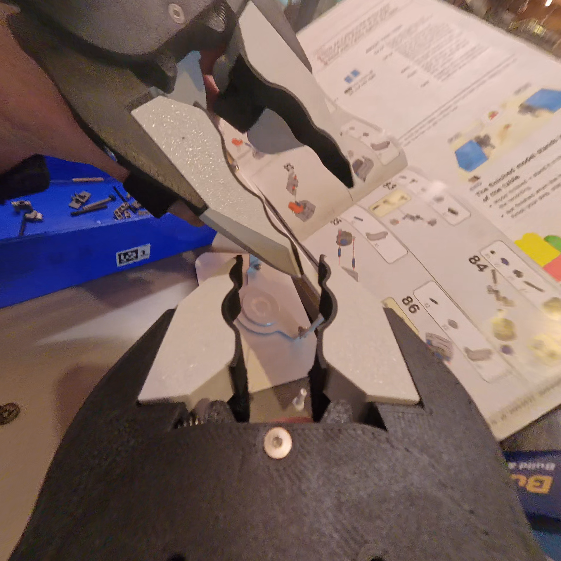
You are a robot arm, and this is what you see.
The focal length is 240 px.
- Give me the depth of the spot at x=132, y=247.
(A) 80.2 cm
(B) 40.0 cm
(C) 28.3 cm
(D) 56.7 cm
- C
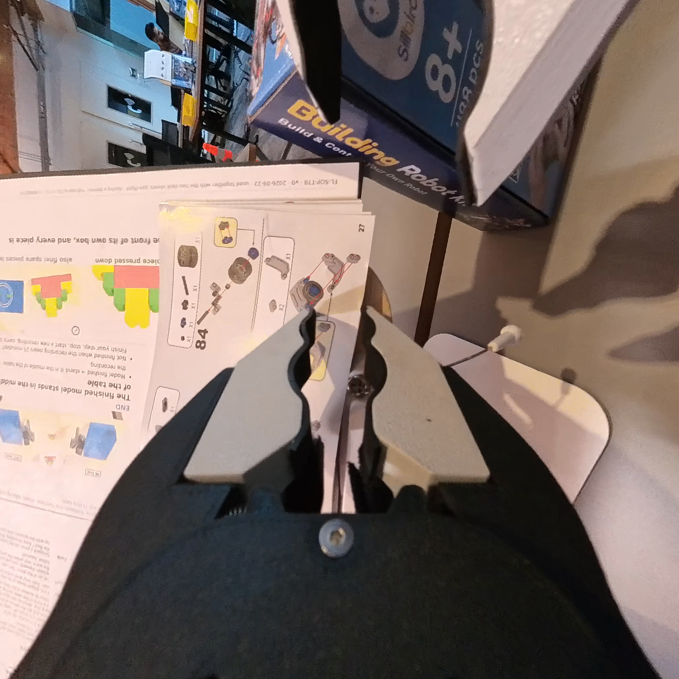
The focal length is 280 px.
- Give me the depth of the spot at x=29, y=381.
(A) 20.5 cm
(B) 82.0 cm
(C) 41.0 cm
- A
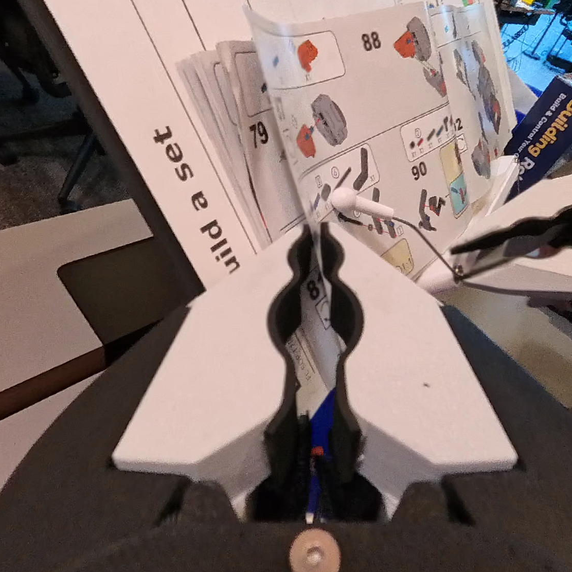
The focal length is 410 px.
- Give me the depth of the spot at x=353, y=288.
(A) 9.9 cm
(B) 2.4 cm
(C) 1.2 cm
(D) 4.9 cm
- A
